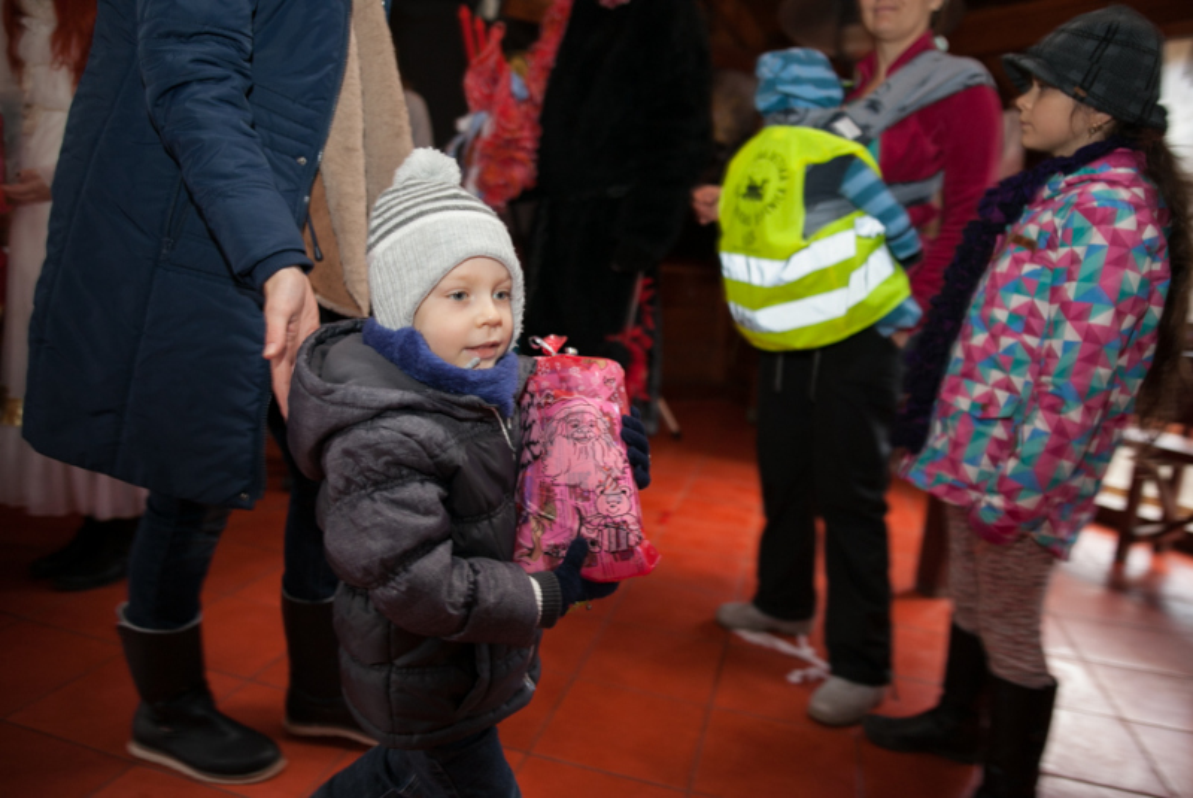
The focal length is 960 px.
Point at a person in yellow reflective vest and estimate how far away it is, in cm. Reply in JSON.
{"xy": [819, 370], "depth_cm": 162.0}
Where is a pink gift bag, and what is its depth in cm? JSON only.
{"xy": [579, 470], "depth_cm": 98.8}
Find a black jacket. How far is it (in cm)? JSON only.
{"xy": [418, 542], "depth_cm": 93.2}
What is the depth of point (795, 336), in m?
1.552
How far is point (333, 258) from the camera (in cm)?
127.3
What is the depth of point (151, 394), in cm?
113.3
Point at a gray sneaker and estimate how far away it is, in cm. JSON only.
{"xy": [758, 619], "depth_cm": 194.9}
